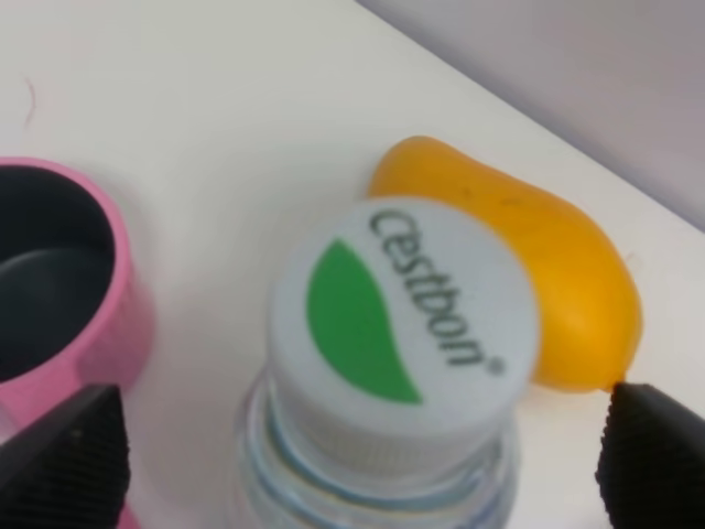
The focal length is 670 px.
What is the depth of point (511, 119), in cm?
34.6
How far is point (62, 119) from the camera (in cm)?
32.4
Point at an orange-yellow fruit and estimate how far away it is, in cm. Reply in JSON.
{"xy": [551, 277], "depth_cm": 23.2}
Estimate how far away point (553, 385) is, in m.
0.24
